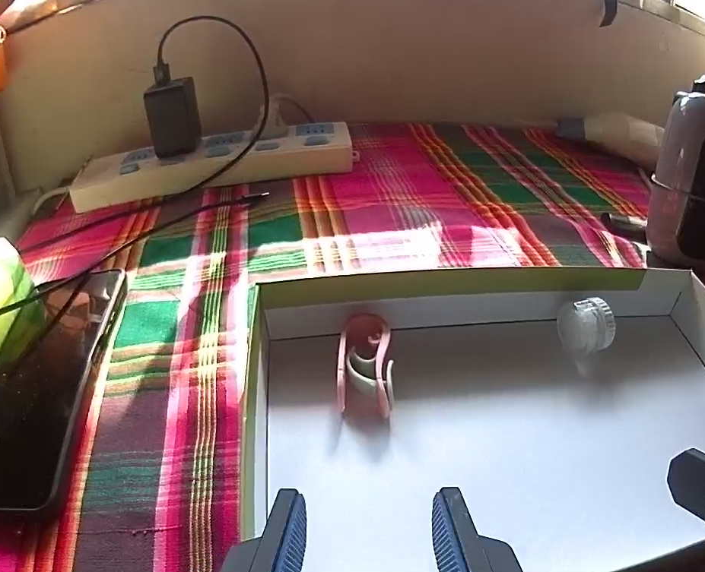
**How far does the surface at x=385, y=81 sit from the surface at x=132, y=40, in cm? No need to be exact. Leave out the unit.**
27

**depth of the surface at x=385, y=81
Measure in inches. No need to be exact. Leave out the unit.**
19

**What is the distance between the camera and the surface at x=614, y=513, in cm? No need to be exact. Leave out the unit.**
15

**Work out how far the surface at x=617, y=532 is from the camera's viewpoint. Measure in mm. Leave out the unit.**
138

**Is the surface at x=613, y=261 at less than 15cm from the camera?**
no

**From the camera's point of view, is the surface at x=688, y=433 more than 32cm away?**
no

